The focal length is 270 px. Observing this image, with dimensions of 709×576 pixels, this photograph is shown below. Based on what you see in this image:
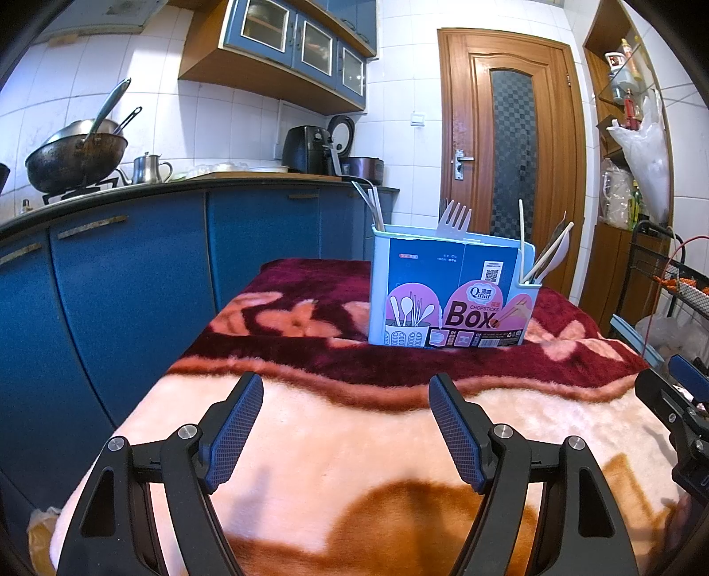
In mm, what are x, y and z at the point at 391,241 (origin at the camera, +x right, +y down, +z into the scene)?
(36, -52, 225)

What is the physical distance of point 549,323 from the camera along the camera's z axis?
0.323 meters

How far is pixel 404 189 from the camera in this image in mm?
1517

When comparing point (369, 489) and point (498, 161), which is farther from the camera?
point (498, 161)

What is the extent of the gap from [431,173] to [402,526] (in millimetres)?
1629

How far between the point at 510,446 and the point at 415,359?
0.183m

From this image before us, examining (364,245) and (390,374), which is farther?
(364,245)

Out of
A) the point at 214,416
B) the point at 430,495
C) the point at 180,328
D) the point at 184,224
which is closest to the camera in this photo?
the point at 214,416

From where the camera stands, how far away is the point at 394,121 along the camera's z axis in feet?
4.530

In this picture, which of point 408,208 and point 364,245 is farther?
point 408,208

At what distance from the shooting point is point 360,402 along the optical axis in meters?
0.190

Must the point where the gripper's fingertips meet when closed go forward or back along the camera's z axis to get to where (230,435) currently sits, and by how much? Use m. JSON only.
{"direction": "back", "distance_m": 0.054}

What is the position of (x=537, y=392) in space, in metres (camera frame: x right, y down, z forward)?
(0.164, 0.078, 0.187)

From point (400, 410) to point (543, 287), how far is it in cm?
45.4

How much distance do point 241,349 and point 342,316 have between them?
0.132 m

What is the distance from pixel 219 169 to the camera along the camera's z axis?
0.844 metres

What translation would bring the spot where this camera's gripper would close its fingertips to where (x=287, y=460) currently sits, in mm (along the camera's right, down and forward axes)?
(-36, 59, 11)

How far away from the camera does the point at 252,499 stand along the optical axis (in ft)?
0.375

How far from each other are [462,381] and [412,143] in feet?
5.176

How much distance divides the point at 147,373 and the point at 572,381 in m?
0.744

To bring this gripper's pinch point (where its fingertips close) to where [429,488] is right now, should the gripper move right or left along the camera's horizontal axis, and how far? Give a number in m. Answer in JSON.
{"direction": "right", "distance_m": 0.046}

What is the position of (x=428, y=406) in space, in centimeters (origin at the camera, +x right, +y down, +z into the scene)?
(5.8, 7.6, 18.5)

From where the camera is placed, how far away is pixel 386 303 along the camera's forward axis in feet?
0.831

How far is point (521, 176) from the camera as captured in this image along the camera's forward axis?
115.3cm

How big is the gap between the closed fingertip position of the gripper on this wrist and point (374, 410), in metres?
0.069

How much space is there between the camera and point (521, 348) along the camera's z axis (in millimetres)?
255

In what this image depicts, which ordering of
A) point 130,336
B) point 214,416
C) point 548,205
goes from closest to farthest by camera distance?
point 214,416
point 130,336
point 548,205
